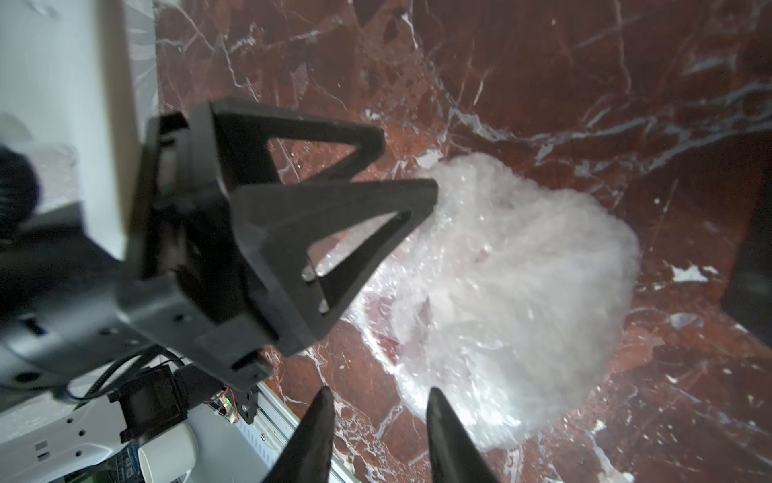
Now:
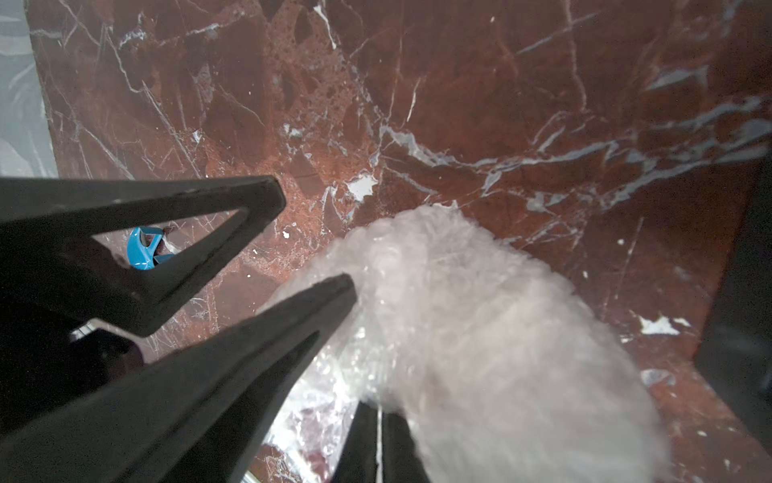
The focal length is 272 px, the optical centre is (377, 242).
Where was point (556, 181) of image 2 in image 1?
[601, 151]
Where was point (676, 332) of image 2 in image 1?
[704, 279]
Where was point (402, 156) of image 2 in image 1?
[467, 133]
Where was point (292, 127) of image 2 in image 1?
[373, 112]
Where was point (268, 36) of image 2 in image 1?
[360, 39]
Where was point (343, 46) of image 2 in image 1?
[424, 45]
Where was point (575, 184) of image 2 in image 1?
[618, 153]
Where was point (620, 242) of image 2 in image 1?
[656, 201]
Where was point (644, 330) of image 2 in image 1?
[676, 278]
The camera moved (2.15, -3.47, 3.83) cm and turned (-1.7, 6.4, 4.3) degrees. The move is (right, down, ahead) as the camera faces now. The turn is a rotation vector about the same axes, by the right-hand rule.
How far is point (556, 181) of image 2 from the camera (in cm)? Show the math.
Match in image 1: (601, 151)
Lens distortion: small
Without the rotation = (601, 151) rotated by (1.7, -6.4, -4.3) degrees = (549, 135)
Disparity in y = 135 - 181 = -46 px
Pixels from centre = 135 - 242 = -107 px
Depth = (focal length * move down - pixels from centre * move ahead) / disparity = (272 * (-3.47) - (-107) * 3.83) / (-46) = (-943.84 - (-409.81)) / (-46) = -534.03 / (-46) = 11.6 cm
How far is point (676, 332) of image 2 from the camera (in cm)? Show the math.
Match in image 1: (704, 279)
Lens distortion: small
Without the rotation = (704, 279) rotated by (1.7, -6.4, -4.3) degrees = (639, 246)
Disparity in y = 246 - 332 = -86 px
Pixels from centre = 246 - 242 = 4 px
Depth = (focal length * move down - pixels from centre * move ahead) / disparity = (272 * (-3.47) - 4 * 3.83) / (-86) = (-943.84 - 15.32) / (-86) = -959.16 / (-86) = 11.2 cm
